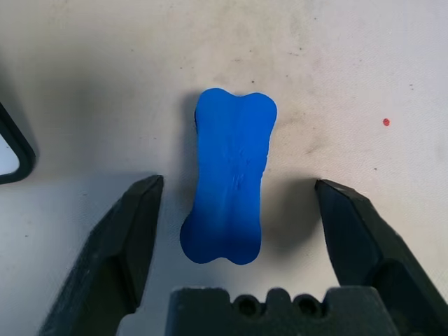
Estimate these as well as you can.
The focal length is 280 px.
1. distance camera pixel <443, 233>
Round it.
13 cm
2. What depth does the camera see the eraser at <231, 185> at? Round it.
11 cm
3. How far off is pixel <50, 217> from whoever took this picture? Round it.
13 cm
